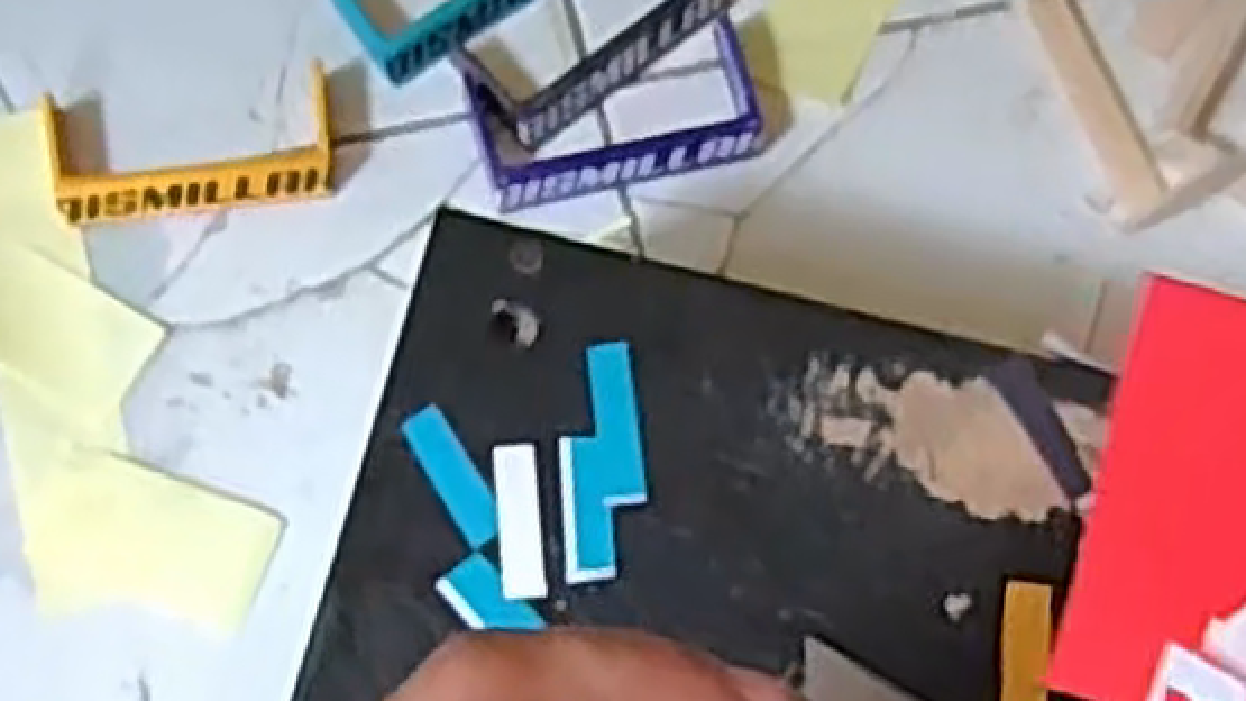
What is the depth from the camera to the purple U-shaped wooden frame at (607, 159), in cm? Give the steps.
Opposite edges: (476, 136), (752, 79)
Actual span across the view ≈ 10.8 cm
Span in the image = √((752 - 476)² + (136 - 79)²) = 282 px
Focal length ≈ 1690 px
Distance = focal length · actual span / span in the image = 1690 · 10.8 / 282 = 64.7 cm
